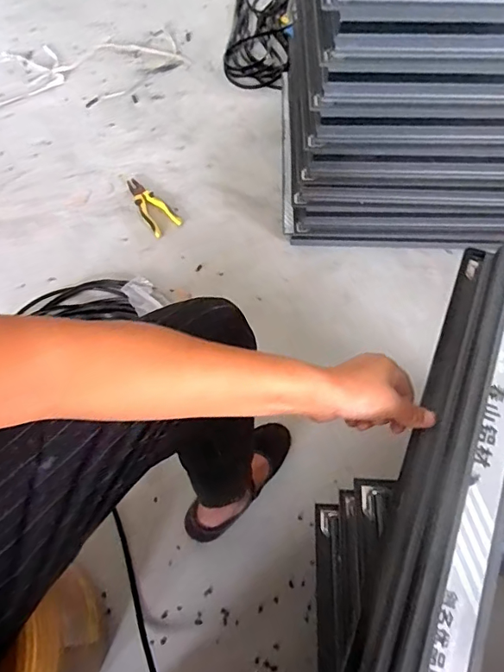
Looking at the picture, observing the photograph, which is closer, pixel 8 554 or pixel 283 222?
pixel 8 554

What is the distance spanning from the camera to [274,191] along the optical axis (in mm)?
1180

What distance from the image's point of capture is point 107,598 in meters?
0.812

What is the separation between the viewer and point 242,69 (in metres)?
1.408

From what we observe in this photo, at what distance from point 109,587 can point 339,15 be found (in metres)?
0.953

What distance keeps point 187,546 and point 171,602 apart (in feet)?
0.293

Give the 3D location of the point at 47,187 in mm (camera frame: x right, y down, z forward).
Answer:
(-512, -371, 1215)

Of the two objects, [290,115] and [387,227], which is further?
[290,115]

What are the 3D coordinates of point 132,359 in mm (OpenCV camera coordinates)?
(-86, 17, 347)

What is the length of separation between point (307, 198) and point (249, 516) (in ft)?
2.060

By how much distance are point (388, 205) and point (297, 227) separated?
19.7 cm

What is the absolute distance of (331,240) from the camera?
111.6 cm

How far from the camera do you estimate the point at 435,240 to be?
1.115 meters

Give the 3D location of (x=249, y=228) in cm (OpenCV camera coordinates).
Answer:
(-0.5, -25.5, 115.1)

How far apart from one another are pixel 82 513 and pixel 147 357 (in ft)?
0.640

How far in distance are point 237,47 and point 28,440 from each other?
1.406m

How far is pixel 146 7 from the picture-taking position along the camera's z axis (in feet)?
5.011

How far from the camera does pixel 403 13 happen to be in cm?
67.2

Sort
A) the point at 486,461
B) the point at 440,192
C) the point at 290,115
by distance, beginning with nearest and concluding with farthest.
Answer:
the point at 486,461
the point at 440,192
the point at 290,115

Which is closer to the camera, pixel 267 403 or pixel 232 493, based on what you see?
pixel 267 403

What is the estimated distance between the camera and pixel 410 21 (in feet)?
2.233

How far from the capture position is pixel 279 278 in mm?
1101

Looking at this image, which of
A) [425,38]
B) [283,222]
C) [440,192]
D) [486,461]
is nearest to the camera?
[486,461]
